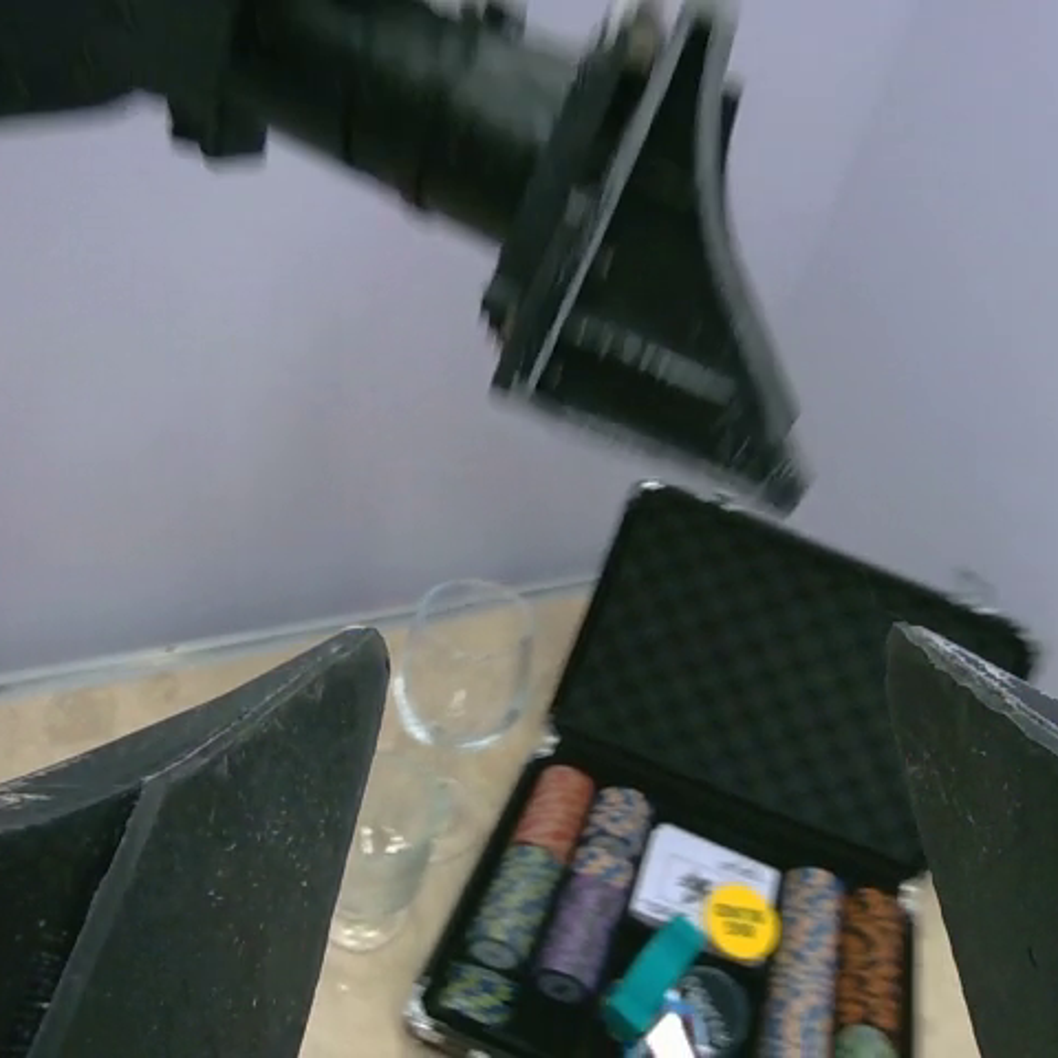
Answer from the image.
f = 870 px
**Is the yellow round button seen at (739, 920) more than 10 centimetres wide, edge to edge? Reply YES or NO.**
NO

